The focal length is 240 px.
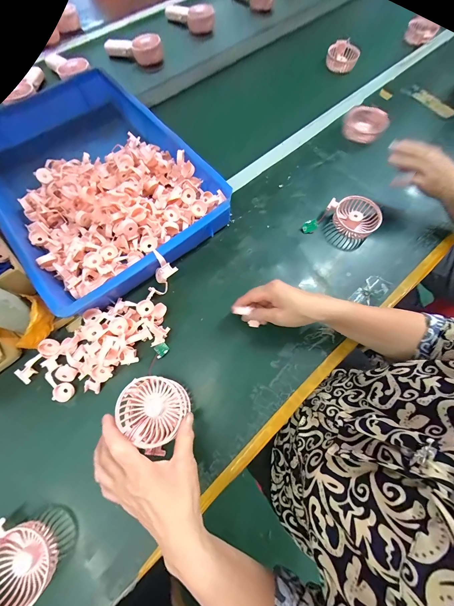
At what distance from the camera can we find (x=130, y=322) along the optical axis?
1.332 feet

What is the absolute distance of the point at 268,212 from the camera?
511 millimetres

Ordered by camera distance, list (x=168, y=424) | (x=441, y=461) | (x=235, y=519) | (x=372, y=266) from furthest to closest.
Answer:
1. (x=235, y=519)
2. (x=372, y=266)
3. (x=168, y=424)
4. (x=441, y=461)

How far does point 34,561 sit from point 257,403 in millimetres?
368

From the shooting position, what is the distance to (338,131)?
573mm

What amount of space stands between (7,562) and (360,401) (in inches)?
20.58

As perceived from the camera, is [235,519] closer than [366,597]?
No

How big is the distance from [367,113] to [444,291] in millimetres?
536

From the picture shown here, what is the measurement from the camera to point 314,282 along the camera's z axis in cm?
46.8

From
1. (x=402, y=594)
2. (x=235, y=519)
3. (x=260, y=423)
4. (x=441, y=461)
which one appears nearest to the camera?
(x=402, y=594)

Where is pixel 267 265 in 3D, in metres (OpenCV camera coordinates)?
(0.081, -0.075, 0.484)

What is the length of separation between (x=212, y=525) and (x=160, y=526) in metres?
0.899

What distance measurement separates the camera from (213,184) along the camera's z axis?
466mm

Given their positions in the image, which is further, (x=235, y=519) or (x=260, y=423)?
(x=235, y=519)

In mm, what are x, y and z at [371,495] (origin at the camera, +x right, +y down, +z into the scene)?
(132, 177, 221)

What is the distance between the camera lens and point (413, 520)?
7.13 inches

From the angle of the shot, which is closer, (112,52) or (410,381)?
(410,381)

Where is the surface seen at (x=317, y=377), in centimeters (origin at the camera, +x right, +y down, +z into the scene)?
(15.7, 12.8, 41.4)

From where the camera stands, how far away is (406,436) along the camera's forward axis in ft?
0.734

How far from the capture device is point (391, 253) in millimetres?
491

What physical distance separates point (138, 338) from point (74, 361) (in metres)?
0.104

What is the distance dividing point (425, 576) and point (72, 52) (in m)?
1.268

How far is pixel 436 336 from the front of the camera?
1.151 feet
